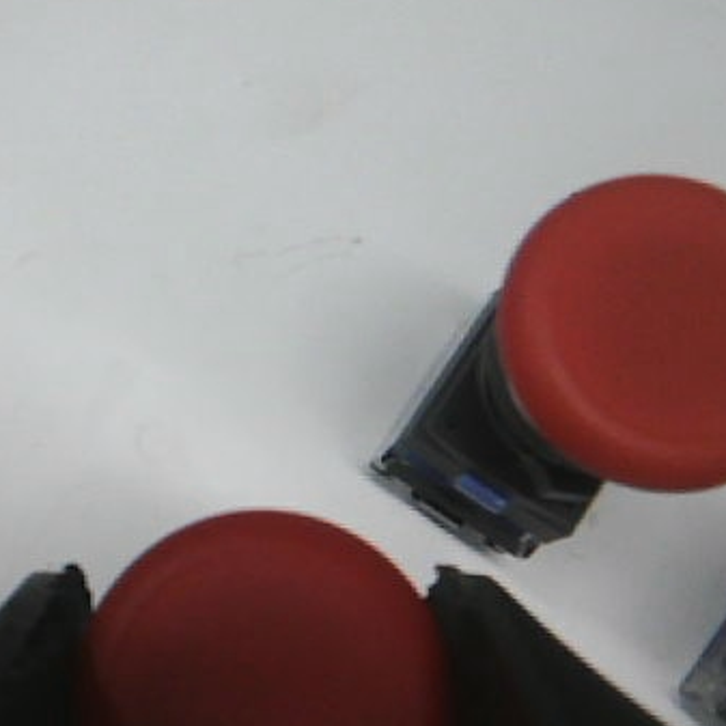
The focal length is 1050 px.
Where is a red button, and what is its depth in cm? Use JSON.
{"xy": [266, 707], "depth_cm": 10.6}
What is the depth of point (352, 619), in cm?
10.9
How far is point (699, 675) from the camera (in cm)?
18.6
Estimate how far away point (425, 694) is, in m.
0.108
